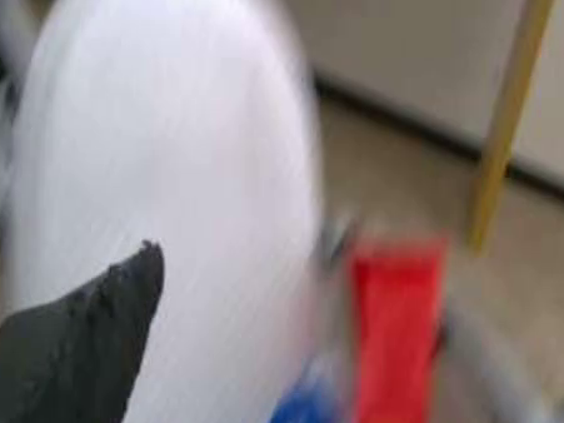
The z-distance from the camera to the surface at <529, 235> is 139.1 cm.
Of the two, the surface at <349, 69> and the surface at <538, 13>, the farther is the surface at <349, 69>.
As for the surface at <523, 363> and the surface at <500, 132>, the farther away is the surface at <500, 132>.
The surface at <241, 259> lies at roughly 26.6 cm from the camera.
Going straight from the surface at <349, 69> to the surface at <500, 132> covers 59.9 cm.
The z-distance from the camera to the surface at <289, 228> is 27.0 cm.
